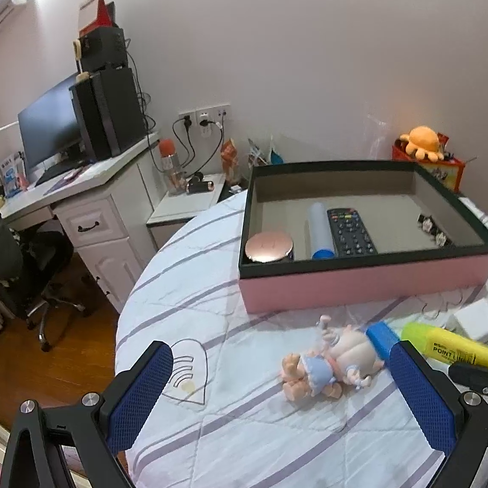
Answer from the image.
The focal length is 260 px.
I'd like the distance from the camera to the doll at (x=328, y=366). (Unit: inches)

It's about 7.2 in away.

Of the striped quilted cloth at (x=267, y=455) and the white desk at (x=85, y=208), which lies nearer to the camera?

The striped quilted cloth is closer.

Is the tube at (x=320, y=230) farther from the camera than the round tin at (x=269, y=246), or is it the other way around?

the tube

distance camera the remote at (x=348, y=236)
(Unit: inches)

11.8 in from the camera.

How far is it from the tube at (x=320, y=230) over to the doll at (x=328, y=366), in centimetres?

About 16.8 cm, straight-line.

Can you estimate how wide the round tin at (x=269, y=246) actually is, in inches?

Approximately 1.8 in.

